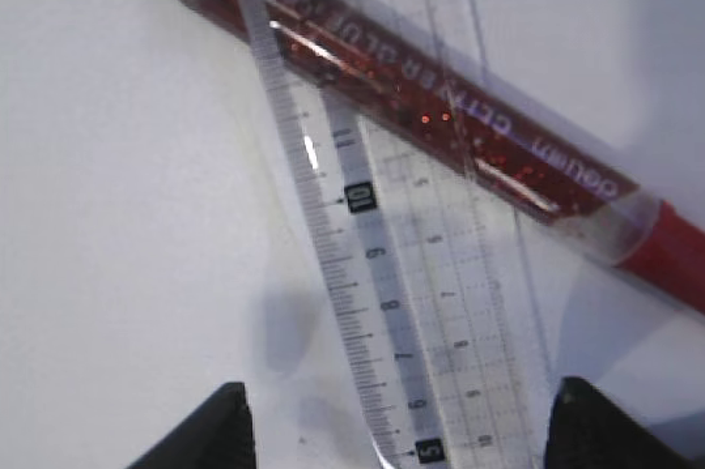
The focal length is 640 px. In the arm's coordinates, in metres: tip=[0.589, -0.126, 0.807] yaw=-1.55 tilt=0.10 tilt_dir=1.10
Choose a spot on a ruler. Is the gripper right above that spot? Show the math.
Ruler: at (417, 248)
Going straight down, the gripper lands at: (398, 399)
Offset right in the picture ≈ 0.004 m
Offset up in the picture ≈ 0.030 m
Picture right, in the arm's axes = (cos(yaw), sin(yaw)) = (cos(-1.55), sin(-1.55)) = (0.021, -1.000)
Picture up, in the arm's axes = (-sin(yaw), cos(yaw)) = (1.000, 0.021)
Move = offset right * picture right + offset up * picture up = 0.004 * (0.021, -1.000) + 0.030 * (1.000, 0.021) = (0.030, -0.003) m
Target = tip + move = (0.589, -0.126) + (0.030, -0.003) = (0.619, -0.129) m
Distance to move = sqrt(0.030^2 + (-0.003)^2) = 0.030 m
Lined up (within 0.02 m)? 0.030 >= 0.02, so no
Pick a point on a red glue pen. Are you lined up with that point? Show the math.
Red glue pen: at (627, 229)
Going straight down, the gripper lands at: (398, 399)
Offset right in the picture ≈ 0.039 m
Offset up in the picture ≈ 0.033 m
Picture right, in the arm's axes = (cos(yaw), sin(yaw)) = (cos(-1.55), sin(-1.55)) = (0.021, -1.000)
Picture up, in the arm's axes = (-sin(yaw), cos(yaw)) = (1.000, 0.021)
Move = offset right * picture right + offset up * picture up = 0.039 * (0.021, -1.000) + 0.033 * (1.000, 0.021) = (0.034, -0.038) m
Target = tip + move = (0.589, -0.126) + (0.034, -0.038) = (0.623, -0.164) m
Distance to move = sqrt(0.034^2 + (-0.038)^2) = 0.051 m
Lined up (within 0.02 m)? 0.051 >= 0.02, so no
